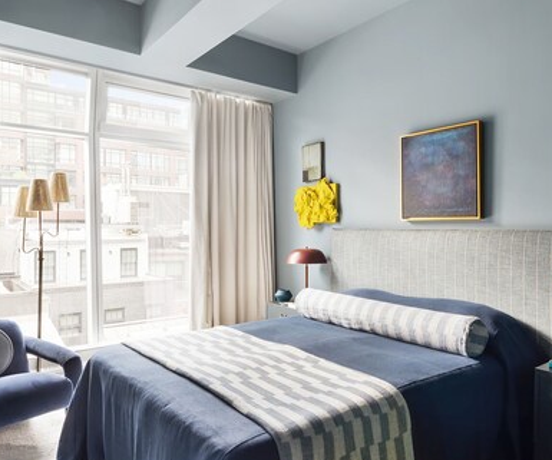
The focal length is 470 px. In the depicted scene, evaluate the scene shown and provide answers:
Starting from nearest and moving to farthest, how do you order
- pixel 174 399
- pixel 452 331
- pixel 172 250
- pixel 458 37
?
pixel 174 399, pixel 452 331, pixel 458 37, pixel 172 250

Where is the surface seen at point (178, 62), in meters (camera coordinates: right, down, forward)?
(-0.76, -1.31, 3.76)

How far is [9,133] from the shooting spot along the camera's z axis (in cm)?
366

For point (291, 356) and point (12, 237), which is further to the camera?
point (12, 237)

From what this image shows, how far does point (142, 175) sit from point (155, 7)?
4.65 ft

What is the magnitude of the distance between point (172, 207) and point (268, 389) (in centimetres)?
278

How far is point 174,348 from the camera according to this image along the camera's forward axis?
2.51 meters

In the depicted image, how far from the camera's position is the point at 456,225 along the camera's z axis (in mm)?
3118

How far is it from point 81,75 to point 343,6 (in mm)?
2166

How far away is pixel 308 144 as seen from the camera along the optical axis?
436 cm

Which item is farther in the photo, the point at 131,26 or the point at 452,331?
the point at 131,26

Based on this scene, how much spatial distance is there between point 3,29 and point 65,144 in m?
0.93

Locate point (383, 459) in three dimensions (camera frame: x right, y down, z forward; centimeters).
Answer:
(39, 84, 168)

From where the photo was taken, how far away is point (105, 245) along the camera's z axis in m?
4.05

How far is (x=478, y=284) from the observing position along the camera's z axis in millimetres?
2816

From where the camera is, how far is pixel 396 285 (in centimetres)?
333

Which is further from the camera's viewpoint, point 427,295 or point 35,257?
point 35,257

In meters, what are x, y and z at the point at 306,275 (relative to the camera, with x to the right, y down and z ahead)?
(0.27, 0.41, 4.16)

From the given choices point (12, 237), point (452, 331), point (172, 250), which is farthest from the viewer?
point (172, 250)

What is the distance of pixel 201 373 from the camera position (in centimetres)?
211

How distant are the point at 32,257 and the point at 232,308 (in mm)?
1756

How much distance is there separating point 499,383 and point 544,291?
60 cm

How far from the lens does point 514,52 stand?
2.78 metres
